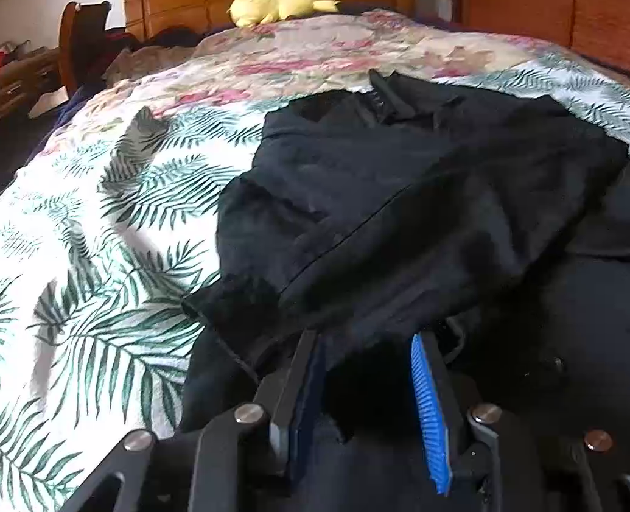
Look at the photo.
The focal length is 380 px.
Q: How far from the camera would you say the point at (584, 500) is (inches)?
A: 1.8 inches
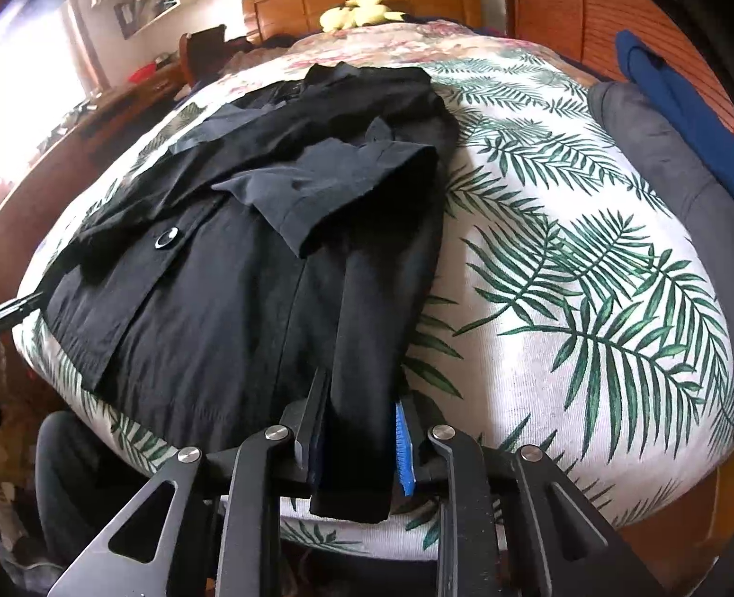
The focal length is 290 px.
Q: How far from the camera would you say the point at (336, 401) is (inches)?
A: 3.8 inches
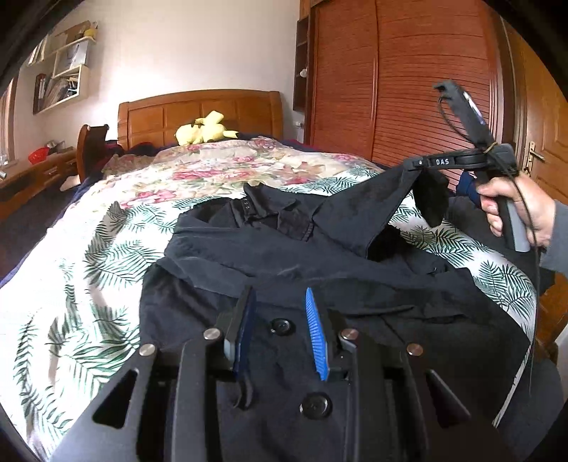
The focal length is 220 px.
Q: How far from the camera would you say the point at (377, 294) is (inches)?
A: 10.4 inches
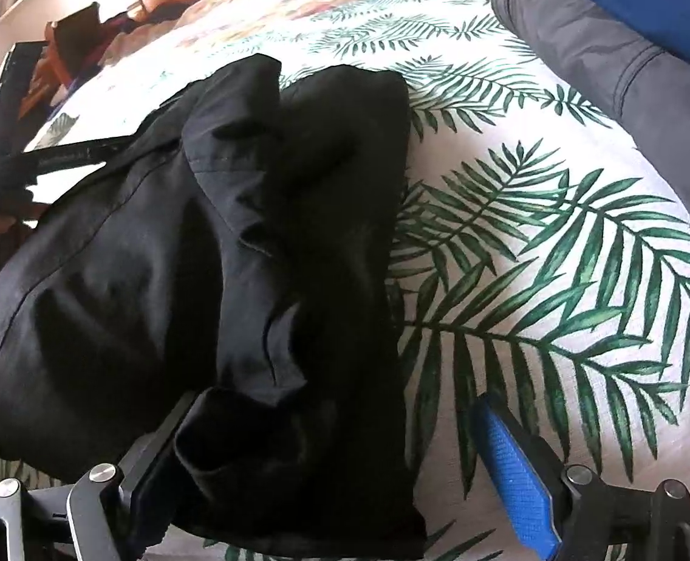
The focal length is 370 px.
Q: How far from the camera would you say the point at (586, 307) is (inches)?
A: 4.6 inches
